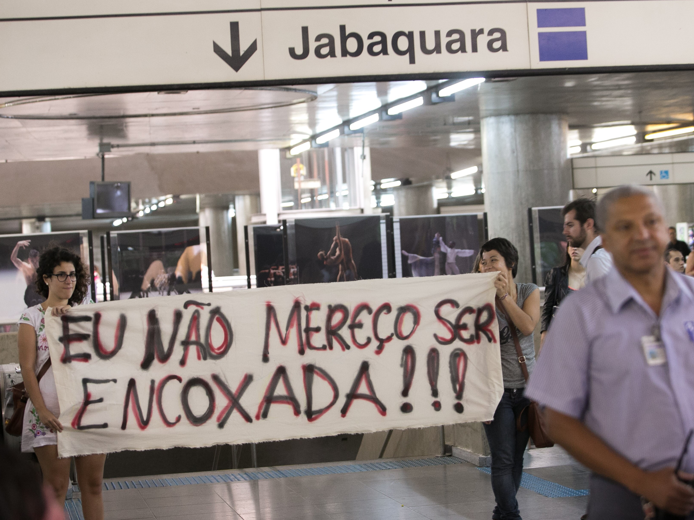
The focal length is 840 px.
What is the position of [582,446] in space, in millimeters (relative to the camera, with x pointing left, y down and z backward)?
(-670, 530, -2385)

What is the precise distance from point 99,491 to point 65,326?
39.8 inches

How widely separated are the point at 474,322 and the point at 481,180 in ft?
105

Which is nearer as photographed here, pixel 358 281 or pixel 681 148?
pixel 358 281

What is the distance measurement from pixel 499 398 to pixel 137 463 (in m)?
7.52

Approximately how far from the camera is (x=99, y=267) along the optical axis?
155ft

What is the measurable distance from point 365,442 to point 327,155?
12.5 meters

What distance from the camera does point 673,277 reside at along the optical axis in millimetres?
2465

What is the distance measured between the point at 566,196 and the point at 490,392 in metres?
13.5

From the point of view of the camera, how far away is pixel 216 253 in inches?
1560

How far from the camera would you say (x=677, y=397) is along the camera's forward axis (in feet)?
7.52

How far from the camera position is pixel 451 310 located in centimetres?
544

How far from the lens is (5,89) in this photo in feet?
15.4

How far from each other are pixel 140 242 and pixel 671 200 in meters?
23.0

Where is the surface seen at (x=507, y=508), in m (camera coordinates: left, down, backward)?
(-0.94, 1.45, -4.88)

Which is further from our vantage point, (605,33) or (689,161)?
(689,161)

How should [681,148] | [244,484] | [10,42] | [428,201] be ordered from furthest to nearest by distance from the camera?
1. [428,201]
2. [681,148]
3. [244,484]
4. [10,42]

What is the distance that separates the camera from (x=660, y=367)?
231 cm

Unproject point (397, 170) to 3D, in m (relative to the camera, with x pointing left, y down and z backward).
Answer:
(-1.86, -3.30, -30.94)

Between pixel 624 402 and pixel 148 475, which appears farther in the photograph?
pixel 148 475

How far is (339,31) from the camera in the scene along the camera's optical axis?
4.83m

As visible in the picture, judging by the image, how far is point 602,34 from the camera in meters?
5.02

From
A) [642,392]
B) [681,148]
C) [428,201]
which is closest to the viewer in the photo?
[642,392]
